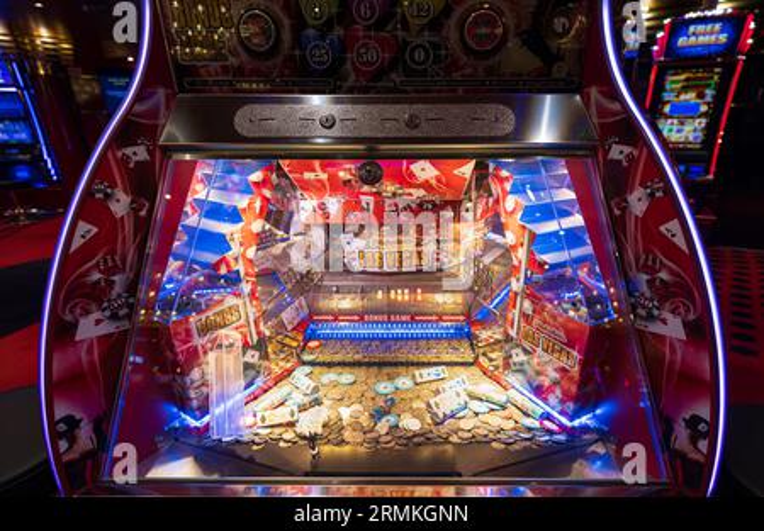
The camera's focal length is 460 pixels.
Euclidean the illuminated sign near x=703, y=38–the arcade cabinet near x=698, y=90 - 1.3 ft
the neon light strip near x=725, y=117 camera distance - 12.3 ft
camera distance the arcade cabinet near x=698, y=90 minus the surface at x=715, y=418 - 8.5 ft
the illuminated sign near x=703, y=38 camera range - 12.0 ft
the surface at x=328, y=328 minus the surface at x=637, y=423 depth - 2.1 ft
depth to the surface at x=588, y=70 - 4.4 ft
